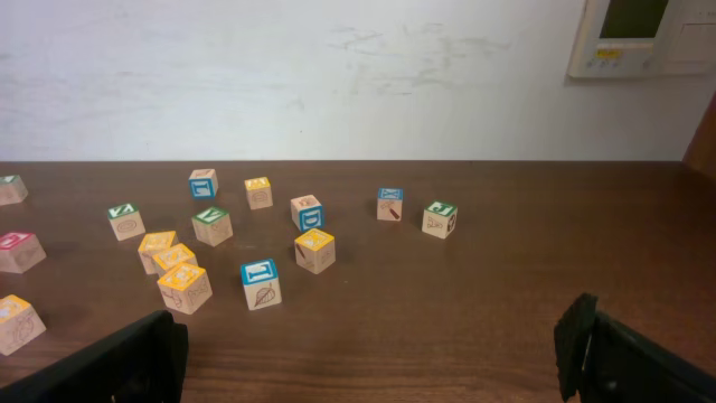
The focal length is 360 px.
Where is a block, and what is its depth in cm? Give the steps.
Pixel: (185, 287)
Opposite edges: (166, 303), (206, 273)
Size in the image = √((206 - 166)² + (303 - 273)²) = 50 px
Actual size ≈ 4.3 cm
Depth = focal length × actual size / size in the image = 360 × 4.3 / 50 = 31.0 cm
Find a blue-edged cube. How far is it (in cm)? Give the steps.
Pixel: (203, 178)
Opposite edges: (189, 184), (217, 184)
Size in the image = 217 - 189 = 28 px
Actual size ≈ 3.7 cm
Depth = focal length × actual size / size in the image = 360 × 3.7 / 28 = 47.6 cm
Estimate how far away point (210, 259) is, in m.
0.392
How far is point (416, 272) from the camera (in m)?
0.373
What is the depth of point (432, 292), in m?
0.347
